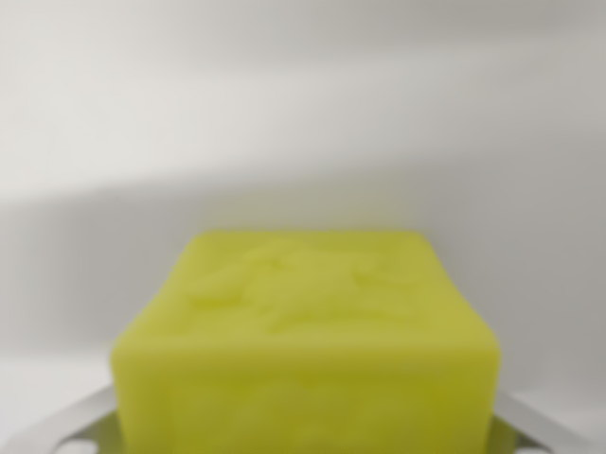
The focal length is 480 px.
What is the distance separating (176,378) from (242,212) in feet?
0.17

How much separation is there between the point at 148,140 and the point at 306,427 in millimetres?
73

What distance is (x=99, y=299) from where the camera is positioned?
0.12 m

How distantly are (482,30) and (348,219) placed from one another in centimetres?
5.1

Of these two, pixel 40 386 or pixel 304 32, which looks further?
pixel 40 386

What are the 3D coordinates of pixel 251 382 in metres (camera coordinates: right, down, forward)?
(-0.009, 0.024, 0.073)

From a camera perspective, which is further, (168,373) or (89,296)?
(89,296)

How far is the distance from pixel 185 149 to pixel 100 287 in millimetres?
42

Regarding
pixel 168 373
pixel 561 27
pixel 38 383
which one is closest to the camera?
pixel 168 373

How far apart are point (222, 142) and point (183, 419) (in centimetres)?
6.2

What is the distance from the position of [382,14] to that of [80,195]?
0.08 metres

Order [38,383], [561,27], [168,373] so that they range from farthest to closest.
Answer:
1. [38,383]
2. [561,27]
3. [168,373]

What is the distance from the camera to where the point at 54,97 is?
0.11 metres

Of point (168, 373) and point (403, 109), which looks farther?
point (403, 109)

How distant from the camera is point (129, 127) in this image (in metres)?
0.11

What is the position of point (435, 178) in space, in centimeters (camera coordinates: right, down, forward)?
(3.0, -1.2, 11.4)

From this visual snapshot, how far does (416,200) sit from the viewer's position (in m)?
0.12

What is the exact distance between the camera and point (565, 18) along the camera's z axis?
0.343 ft

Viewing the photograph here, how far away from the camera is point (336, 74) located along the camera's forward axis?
108mm

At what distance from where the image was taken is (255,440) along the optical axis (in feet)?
0.25

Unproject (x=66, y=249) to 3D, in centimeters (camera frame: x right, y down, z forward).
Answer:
(-6.0, 0.5, 11.9)

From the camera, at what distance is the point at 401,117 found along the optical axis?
0.11 m

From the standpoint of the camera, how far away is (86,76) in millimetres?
107
